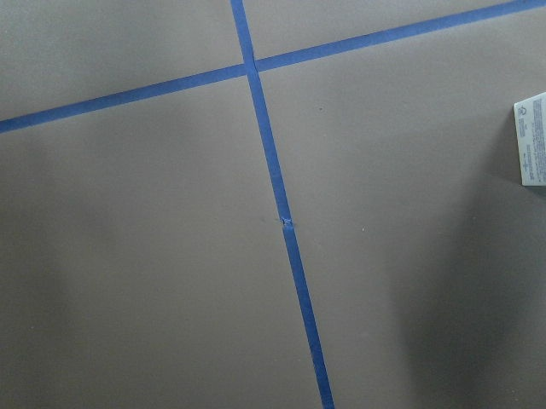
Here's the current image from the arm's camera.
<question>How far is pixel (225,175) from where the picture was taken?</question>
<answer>about 339 millimetres</answer>
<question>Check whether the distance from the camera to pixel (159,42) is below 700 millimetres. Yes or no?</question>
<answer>yes</answer>
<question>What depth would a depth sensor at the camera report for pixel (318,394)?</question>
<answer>about 348 millimetres</answer>
